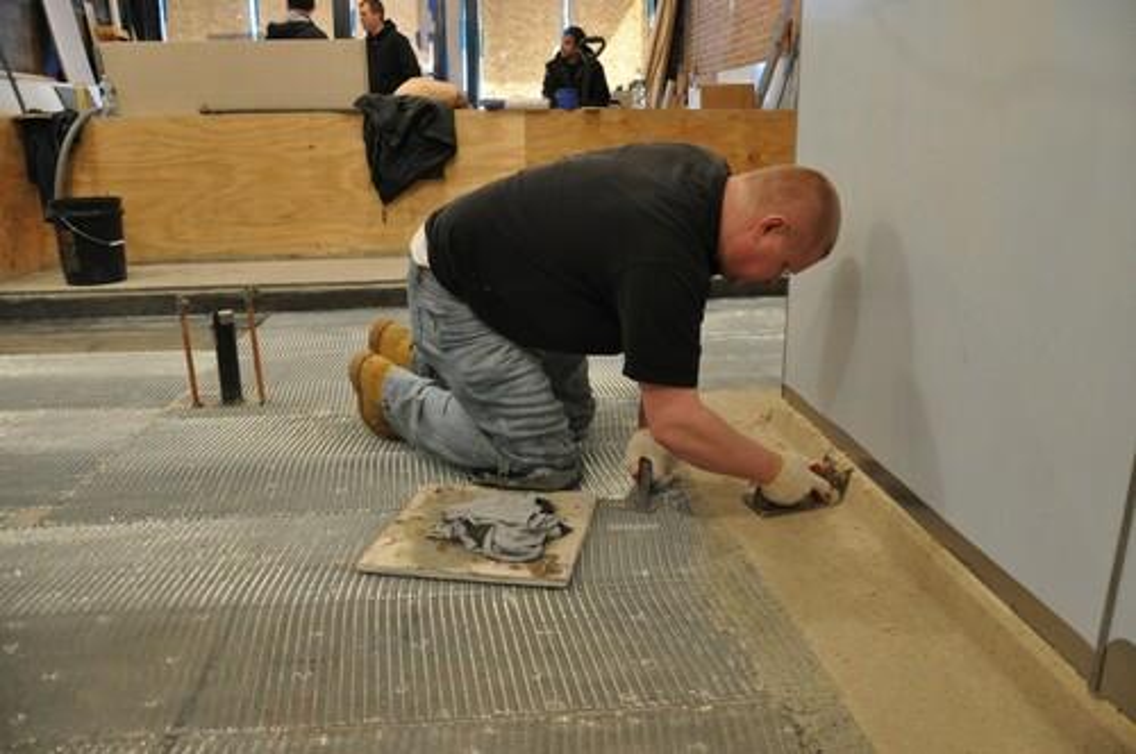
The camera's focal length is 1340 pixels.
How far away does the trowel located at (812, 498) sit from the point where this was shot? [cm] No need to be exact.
273 centimeters
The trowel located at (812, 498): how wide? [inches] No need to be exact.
3 inches
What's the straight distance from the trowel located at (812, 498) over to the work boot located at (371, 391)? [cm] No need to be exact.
104 centimeters
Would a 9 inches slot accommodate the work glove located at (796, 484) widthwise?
yes
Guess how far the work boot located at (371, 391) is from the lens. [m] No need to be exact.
3.09 meters
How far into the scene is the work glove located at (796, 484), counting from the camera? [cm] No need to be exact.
267 centimeters
